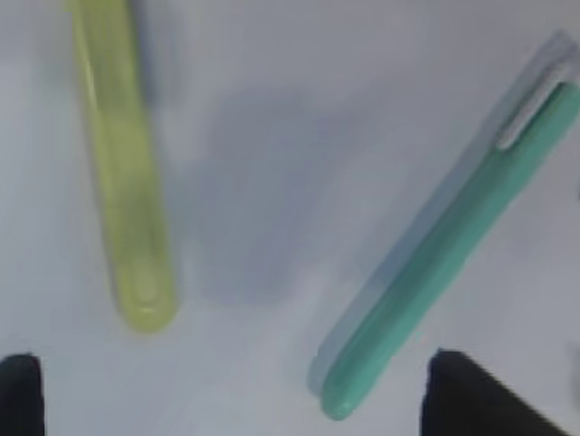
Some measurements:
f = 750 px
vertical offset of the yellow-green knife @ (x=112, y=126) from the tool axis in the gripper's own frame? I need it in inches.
The up/down move of the end effector in its own frame that lines it up with the yellow-green knife @ (x=112, y=126) is 0.9 in up.

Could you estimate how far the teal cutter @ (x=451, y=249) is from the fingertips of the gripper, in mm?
The fingertips are 119 mm from the teal cutter @ (x=451, y=249).

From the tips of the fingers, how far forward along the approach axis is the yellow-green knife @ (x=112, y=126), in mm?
85 mm.

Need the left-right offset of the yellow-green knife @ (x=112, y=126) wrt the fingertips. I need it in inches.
Best guess: 1.2 in left.

